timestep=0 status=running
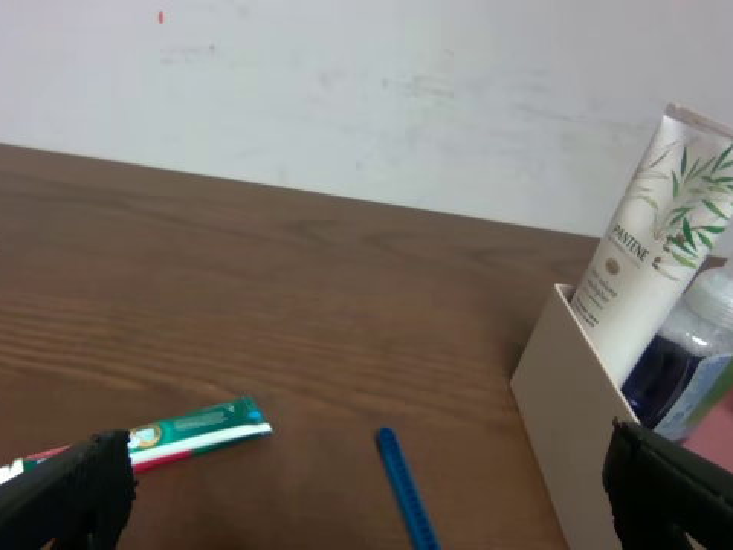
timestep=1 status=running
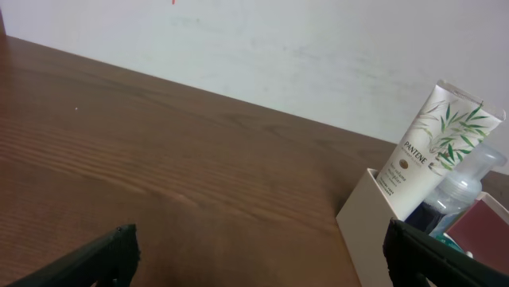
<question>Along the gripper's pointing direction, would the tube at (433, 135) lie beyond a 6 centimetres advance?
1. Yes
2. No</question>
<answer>1. Yes</answer>
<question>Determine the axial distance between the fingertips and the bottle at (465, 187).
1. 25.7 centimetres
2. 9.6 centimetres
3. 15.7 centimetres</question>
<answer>3. 15.7 centimetres</answer>
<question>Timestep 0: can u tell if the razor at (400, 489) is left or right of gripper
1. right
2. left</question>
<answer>1. right</answer>
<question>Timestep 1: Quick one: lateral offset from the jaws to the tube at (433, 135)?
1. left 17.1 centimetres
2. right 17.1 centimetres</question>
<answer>2. right 17.1 centimetres</answer>
